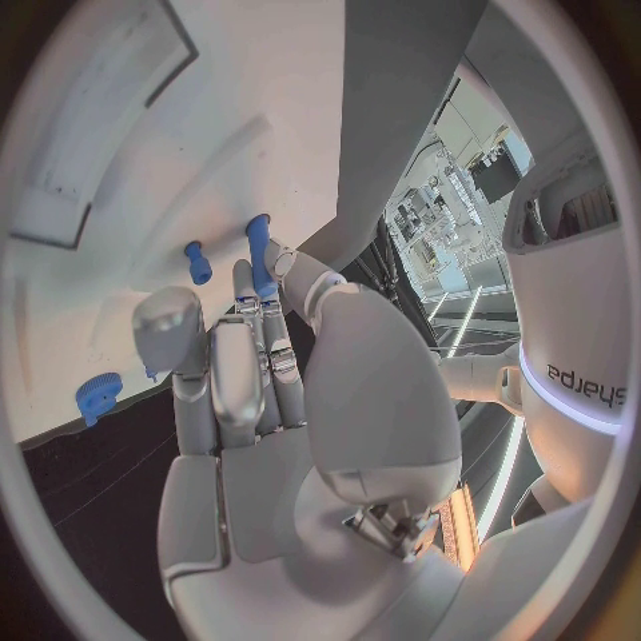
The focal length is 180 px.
Query: How far off is the spot at [366, 136] from whoever took this picture (centimetres)?
Result: 12.0 cm
Query: How far off is the blue peg near [257, 255] from whoever took this picture (centimetres)?
Result: 11.8 cm
Query: How far off is the spot at [163, 239] from whoever took this picture (centimetres)?
Result: 7.6 cm
Query: How far off is the spot at [413, 267] from whoever took this picture (centimetres)?
Result: 326.2 cm
Query: How far off is the spot at [180, 192] from whoever took this picture (centimetres)?
Result: 6.4 cm
Query: How far off is the spot at [212, 249] from whoever took this picture (centimetres)?
Result: 11.3 cm
Query: Distance from the blue peg near [257, 255] to the spot at [230, 251] (centimetres)?
Result: 3.2 cm
Query: Range to the spot at [275, 229] (centimetres)?
Result: 15.3 cm
